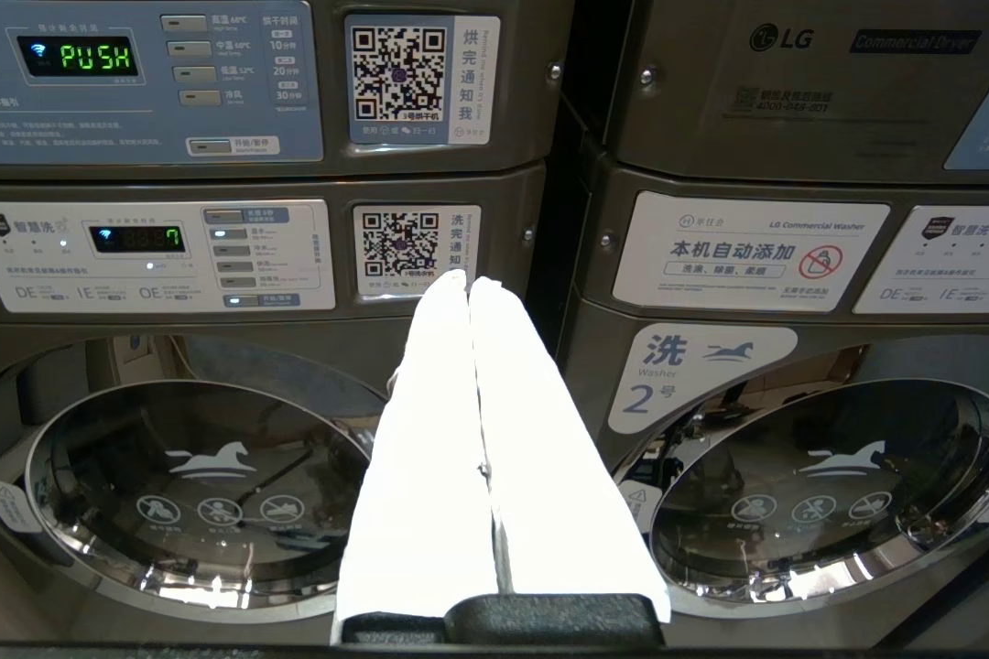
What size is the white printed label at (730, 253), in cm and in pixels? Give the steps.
Physical size ≈ 19.2 cm
Edge pixels: (625, 248), (861, 260)
Size in the image = sqrt((861 - 625)^2 + (260 - 248)^2) = 236 px
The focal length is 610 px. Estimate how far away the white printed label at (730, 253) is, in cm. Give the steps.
Depth = focal length * physical size / size in the image = 610 * 19.2 / 236 = 49.6 cm
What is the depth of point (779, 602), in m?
0.87
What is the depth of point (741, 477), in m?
0.71
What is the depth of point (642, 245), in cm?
49.6
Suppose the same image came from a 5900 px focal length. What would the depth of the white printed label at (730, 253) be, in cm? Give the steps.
Depth = focal length * physical size / size in the image = 5900 * 19.2 / 236 = 480.0 cm
